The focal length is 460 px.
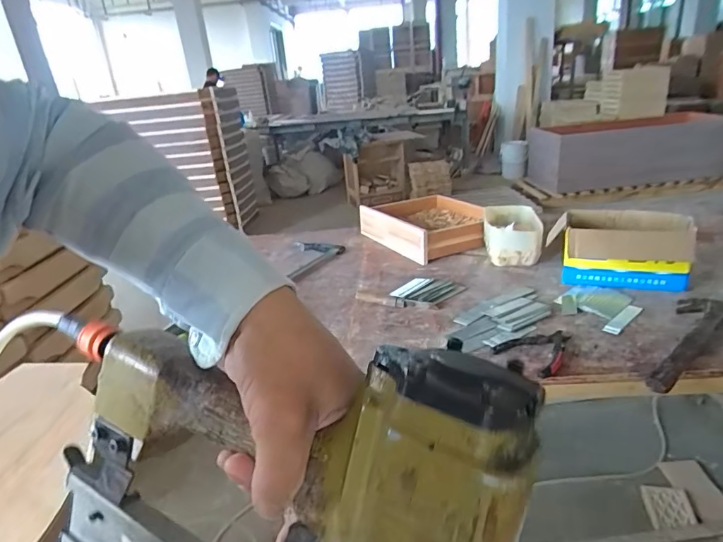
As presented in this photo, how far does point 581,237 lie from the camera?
1.014 m

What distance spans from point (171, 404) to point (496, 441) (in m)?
0.195

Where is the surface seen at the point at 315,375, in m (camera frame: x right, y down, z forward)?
(-0.024, 0.055, 0.243)

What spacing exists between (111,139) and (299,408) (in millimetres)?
216

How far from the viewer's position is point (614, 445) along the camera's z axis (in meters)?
1.558

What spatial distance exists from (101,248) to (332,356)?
163 mm

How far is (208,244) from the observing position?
26.8 cm

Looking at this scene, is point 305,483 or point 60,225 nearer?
point 305,483

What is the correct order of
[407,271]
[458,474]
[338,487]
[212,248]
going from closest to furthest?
[458,474] → [338,487] → [212,248] → [407,271]

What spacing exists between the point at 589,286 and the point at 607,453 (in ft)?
2.655

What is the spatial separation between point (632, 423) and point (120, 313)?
7.398 feet

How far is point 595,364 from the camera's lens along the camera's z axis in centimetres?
77.5

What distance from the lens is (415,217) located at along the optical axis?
1.622m

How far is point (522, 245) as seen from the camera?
1.142 m

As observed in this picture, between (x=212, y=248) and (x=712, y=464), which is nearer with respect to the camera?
(x=212, y=248)

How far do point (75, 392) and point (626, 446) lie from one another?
164.4cm

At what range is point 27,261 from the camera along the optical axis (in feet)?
5.855

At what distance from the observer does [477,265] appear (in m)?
1.245

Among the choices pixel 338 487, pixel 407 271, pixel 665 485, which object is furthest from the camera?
pixel 665 485

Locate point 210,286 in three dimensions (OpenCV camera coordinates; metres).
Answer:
(-0.086, 0.009, 0.263)

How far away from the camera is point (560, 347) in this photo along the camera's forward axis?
2.721 feet

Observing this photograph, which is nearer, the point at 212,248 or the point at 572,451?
the point at 212,248

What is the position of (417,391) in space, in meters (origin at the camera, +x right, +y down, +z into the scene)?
(0.023, 0.049, 0.189)
